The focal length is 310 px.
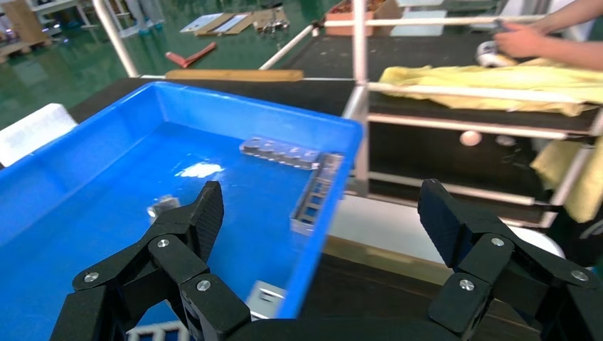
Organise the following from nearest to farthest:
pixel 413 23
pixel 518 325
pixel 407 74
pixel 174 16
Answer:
pixel 518 325
pixel 407 74
pixel 413 23
pixel 174 16

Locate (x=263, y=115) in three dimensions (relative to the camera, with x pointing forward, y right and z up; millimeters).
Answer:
(453, -57, 86)

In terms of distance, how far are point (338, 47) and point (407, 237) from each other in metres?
1.121

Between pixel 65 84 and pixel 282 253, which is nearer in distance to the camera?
pixel 282 253

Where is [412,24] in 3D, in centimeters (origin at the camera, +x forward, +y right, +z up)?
(147.5, 53.0, 71.9)

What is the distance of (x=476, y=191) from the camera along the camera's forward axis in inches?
44.48

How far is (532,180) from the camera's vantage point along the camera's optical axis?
1184 mm

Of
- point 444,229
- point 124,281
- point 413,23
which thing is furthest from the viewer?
point 413,23

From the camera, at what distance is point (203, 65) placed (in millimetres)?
3933

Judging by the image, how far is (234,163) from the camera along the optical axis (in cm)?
44.7

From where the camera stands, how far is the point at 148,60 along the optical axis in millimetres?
4170

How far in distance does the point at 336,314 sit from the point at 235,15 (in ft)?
19.129

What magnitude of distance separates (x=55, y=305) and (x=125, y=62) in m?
0.735

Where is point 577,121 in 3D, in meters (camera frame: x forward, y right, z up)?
(0.826, 0.742, 0.141)

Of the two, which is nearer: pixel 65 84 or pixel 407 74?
pixel 407 74

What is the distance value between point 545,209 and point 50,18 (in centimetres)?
688.9

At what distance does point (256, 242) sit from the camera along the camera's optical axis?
0.351 meters

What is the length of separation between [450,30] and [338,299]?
1539mm

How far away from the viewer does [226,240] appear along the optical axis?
35.3 cm

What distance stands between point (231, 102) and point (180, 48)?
4.597 metres

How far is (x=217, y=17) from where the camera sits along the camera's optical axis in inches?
210.60

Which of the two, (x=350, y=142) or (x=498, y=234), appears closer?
(x=498, y=234)

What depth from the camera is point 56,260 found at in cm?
33.4
